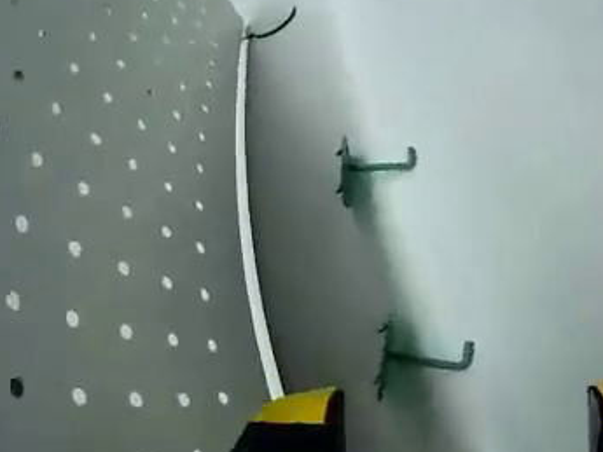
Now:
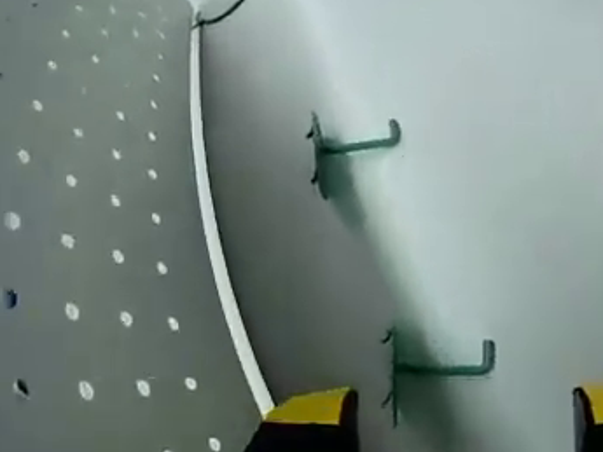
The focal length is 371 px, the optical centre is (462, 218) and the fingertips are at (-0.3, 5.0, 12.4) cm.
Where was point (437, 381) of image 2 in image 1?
[421, 371]
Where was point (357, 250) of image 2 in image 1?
[370, 256]
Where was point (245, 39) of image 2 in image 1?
[290, 58]
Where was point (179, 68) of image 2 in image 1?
[228, 80]
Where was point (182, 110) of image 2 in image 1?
[226, 125]
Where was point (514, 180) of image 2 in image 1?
[510, 205]
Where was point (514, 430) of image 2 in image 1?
[484, 423]
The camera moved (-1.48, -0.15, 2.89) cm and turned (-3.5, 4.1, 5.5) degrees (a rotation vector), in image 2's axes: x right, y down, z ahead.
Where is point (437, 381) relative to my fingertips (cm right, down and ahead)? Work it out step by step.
In image 1: (421, 371)
Lens distortion: small
Without the rotation = (421, 371) rotated by (3.5, -4.1, -5.5) degrees = (409, 351)
Parallax in y = 351 - 381 = -30 px
Pixels from centre = 351 - 218 = 133 px
Depth = (focal length × move down - pixels from centre × move ahead) / parallax = (371 × (-0.15) - 133 × 2.89) / (-30) = (-55.65 - 384.37) / (-30) = -440.02 / (-30) = 14.7 cm
Right of the camera ≈ -1.1 cm
Down from the camera ≈ 7.0 cm
Offset = (right, down, depth) - fingertips = (-1.1, 7.0, 14.7) - (-0.3, 5.0, 12.4) = (-0.8, 2.0, 2.3) cm
Between the fingers? no
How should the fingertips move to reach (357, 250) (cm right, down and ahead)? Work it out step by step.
In image 1: (370, 256)
Lens distortion: small
Without the rotation = (370, 256) rotated by (3.5, -4.1, -5.5) degrees = (345, 244)
Parallax in x = 345 - 357 = -12 px
Pixels from centre = 345 - 462 = -117 px
Depth = (focal length × move right - pixels from centre × move ahead) / parallax = (371 × (-1.48) - (-117) × 2.89) / (-12) = (-549.08 - (-338.13)) / (-12) = -210.95 / (-12) = 17.6 cm
Right of the camera ≈ -5.2 cm
Down from the camera ≈ 1.6 cm
Offset = (right, down, depth) - fingertips = (-5.2, 1.6, 17.6) - (-0.3, 5.0, 12.4) = (-4.9, -3.4, 5.2) cm
Between the fingers? no
